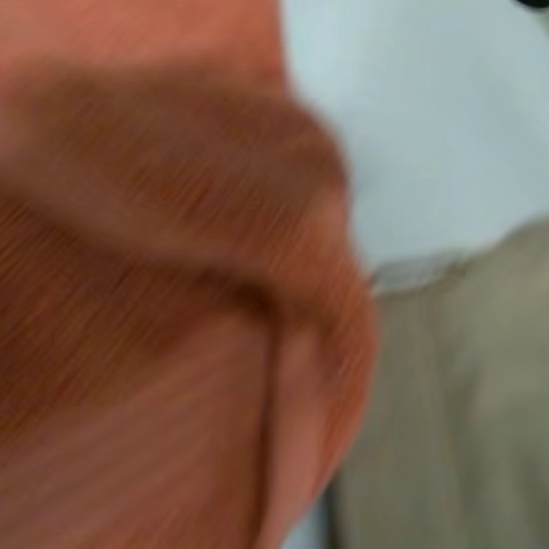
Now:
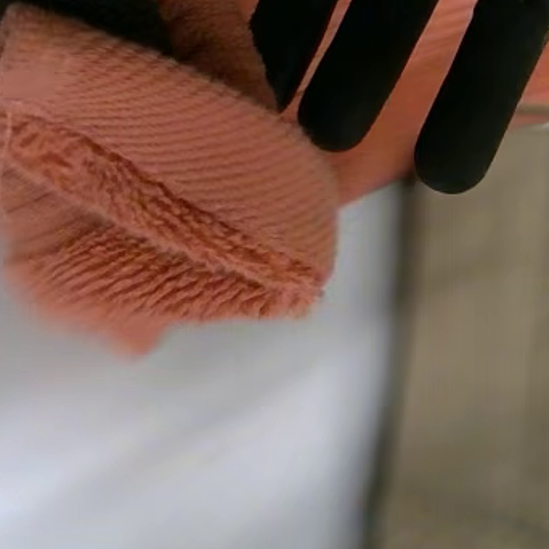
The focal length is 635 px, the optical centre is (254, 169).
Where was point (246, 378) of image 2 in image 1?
out of view
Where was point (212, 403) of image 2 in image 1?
out of view
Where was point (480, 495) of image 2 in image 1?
out of view
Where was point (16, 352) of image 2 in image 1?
out of view
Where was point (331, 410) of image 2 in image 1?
out of view
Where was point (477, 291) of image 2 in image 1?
[399, 456]
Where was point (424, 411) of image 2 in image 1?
out of view
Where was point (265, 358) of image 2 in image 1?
out of view
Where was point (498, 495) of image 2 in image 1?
out of view
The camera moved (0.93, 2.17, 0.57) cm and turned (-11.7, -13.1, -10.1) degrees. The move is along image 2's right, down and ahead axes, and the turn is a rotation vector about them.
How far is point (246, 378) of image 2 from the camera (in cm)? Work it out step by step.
Same point in image 1: out of view, so can't triangulate
Estimated depth ≈ 18.8 cm
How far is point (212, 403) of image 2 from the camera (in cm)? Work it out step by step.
Same point in image 1: out of view, so can't triangulate
Estimated depth ≈ 18.4 cm
